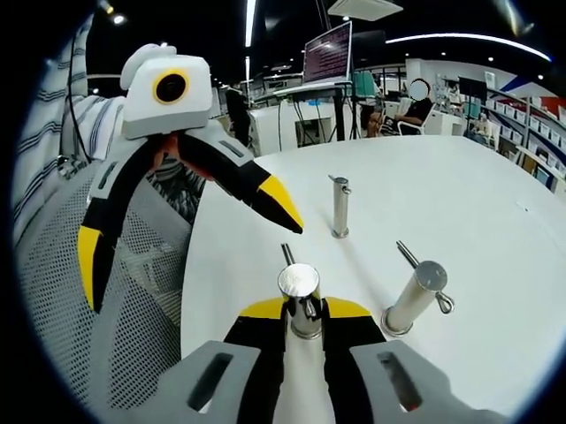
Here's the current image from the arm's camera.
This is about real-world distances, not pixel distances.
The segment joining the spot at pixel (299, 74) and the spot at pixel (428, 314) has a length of 6.11 metres.
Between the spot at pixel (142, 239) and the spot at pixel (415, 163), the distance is 0.49 metres.
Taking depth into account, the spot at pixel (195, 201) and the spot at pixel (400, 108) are 3.49 metres apart.
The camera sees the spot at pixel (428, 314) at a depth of 0.11 metres.
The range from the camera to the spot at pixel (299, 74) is 4.44 metres.
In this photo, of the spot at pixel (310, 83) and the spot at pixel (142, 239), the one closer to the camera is the spot at pixel (142, 239).
